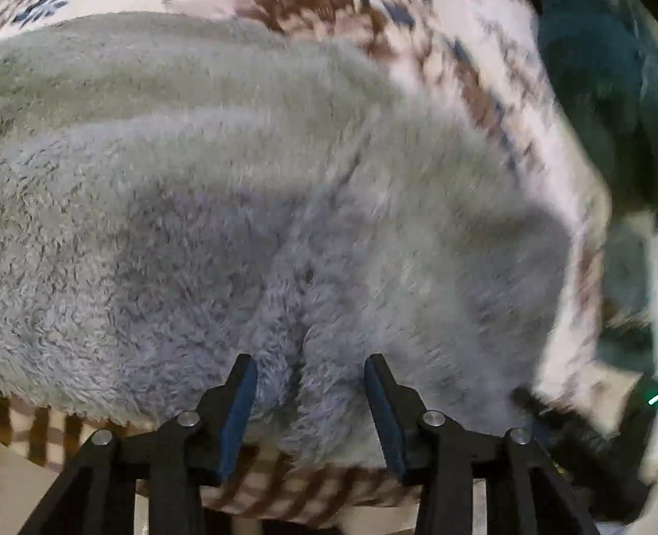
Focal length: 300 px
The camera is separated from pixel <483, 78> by 27 cm.
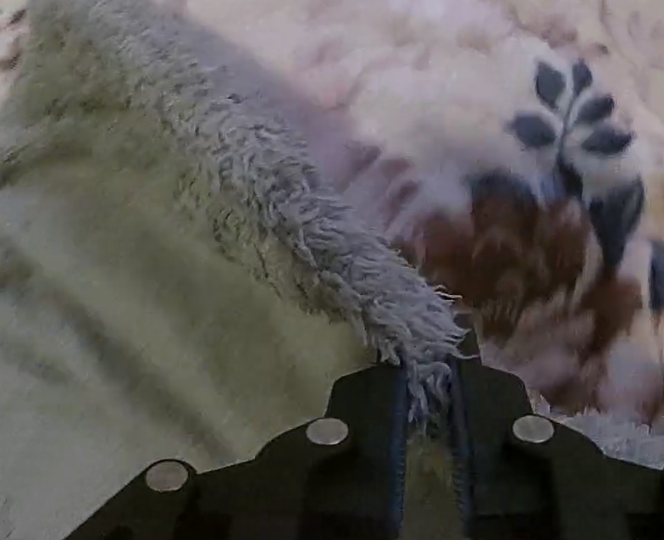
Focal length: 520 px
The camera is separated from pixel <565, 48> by 21 cm.
